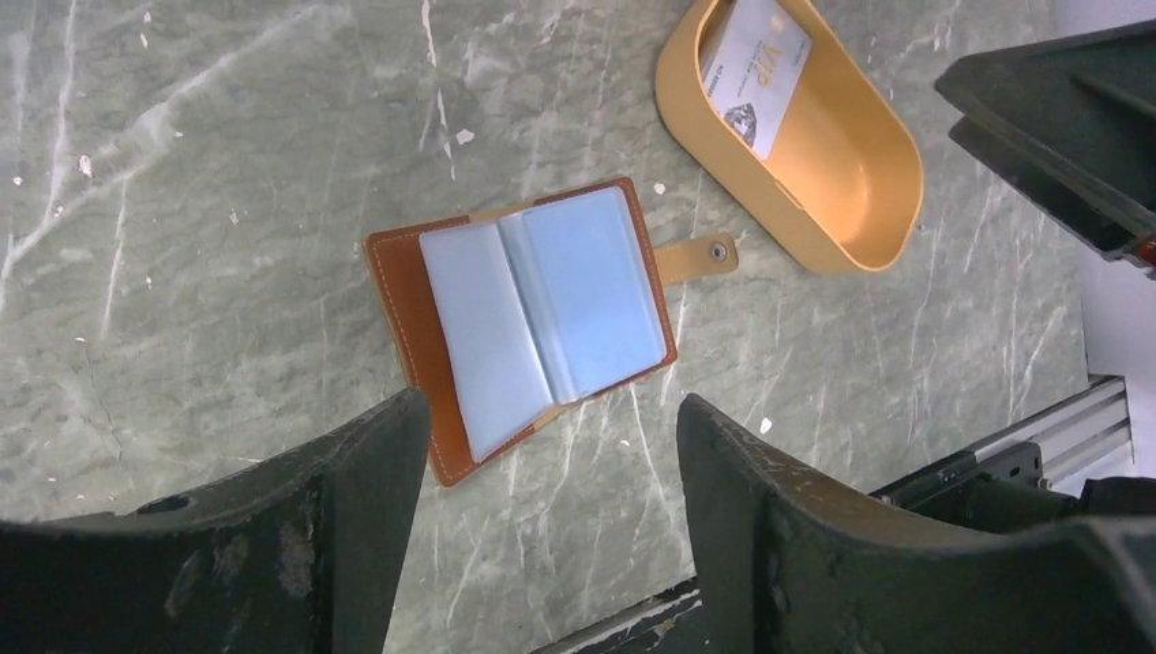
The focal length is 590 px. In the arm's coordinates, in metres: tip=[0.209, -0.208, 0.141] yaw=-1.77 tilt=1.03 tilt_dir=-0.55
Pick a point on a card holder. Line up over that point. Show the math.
Card holder: at (700, 258)
Spot straight below the gripper: (417, 379)
Error right in the picture ≈ 0.144 m
Error up in the picture ≈ 0.064 m
Picture right, in the arm's axes = (cos(yaw), sin(yaw)) = (cos(-1.77), sin(-1.77)) = (-0.198, -0.980)
Picture up, in the arm's axes = (-sin(yaw), cos(yaw)) = (0.980, -0.198)
Move = error right × picture right + error up × picture up = 0.144 × (-0.198, -0.980) + 0.064 × (0.980, -0.198) = (0.034, -0.154) m
Goal = tip + move = (0.209, -0.208) + (0.034, -0.154) = (0.243, -0.362) m
Length of the move = √(0.034² + (-0.154)²) = 0.158 m
Lined up before the move (within 0.02 m)? 0.158 ≥ 0.02, so no
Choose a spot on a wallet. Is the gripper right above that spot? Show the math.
Wallet: at (520, 286)
Spot straight below the gripper: (417, 379)
Error right in the picture ≈ 0.044 m
Error up in the picture ≈ 0.044 m
Picture right, in the arm's axes = (cos(yaw), sin(yaw)) = (cos(-1.77), sin(-1.77)) = (-0.198, -0.980)
Picture up, in the arm's axes = (-sin(yaw), cos(yaw)) = (0.980, -0.198)
Move = error right × picture right + error up × picture up = 0.044 × (-0.198, -0.980) + 0.044 × (0.980, -0.198) = (0.034, -0.052) m
Goal = tip + move = (0.209, -0.208) + (0.034, -0.052) = (0.243, -0.260) m
Length of the move = √(0.034² + (-0.052)²) = 0.062 m
Lined up (within 0.02 m)? 0.062 ≥ 0.02, so no
